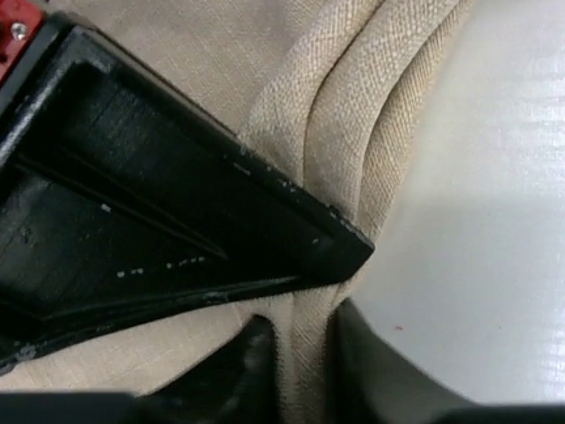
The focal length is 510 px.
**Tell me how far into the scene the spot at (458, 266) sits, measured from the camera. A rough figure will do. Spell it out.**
Thirteen centimetres

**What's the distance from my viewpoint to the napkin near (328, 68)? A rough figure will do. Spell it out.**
Twelve centimetres

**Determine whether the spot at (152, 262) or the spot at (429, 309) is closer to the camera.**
The spot at (152, 262)

